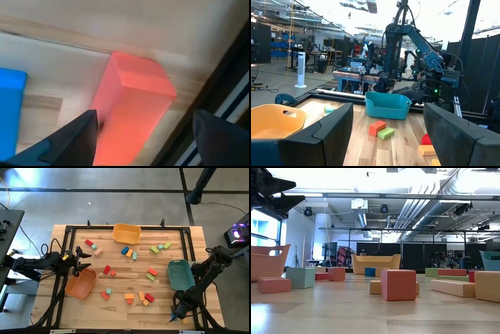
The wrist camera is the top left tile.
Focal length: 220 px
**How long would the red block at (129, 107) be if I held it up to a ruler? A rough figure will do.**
About 0.07 metres

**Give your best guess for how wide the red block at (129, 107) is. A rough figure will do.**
About 0.04 metres

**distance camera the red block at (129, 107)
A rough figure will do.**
About 0.10 metres

